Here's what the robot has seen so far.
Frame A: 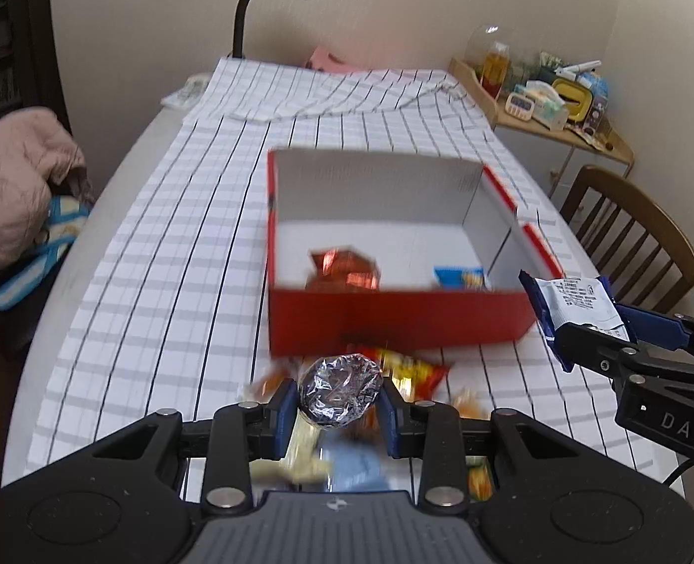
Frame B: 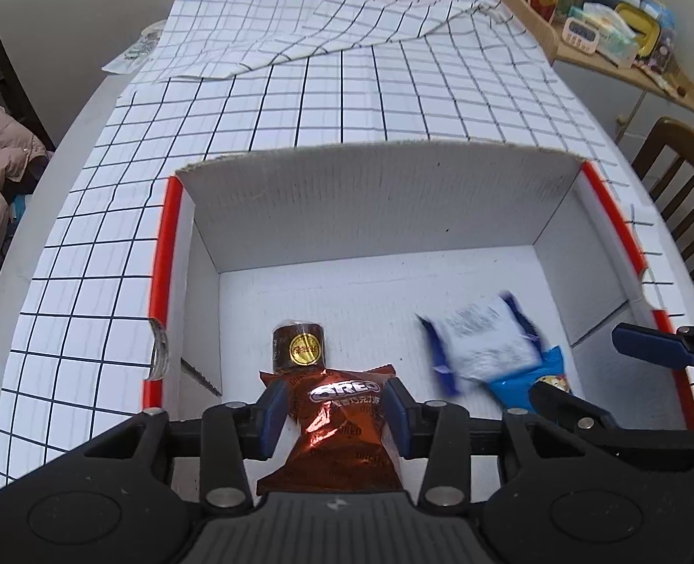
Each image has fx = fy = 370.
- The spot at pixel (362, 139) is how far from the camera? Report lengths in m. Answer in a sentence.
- The spot at pixel (362, 139) is at a depth of 0.375 metres.
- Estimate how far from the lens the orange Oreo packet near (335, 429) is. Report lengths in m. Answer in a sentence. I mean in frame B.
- Measured from the camera, the orange Oreo packet near (335, 429) is 0.178 metres away.
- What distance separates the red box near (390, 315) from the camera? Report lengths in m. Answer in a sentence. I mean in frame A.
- As far as I can tell, the red box near (390, 315) is 0.310 metres from the camera.
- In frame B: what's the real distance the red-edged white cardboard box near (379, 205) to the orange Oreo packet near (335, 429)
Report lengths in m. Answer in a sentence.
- The straight-line distance between the red-edged white cardboard box near (379, 205) and the orange Oreo packet near (335, 429) is 0.146 metres.
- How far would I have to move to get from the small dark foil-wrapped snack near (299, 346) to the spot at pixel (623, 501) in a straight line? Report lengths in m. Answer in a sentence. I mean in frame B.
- The distance from the small dark foil-wrapped snack near (299, 346) to the spot at pixel (623, 501) is 0.200 metres.
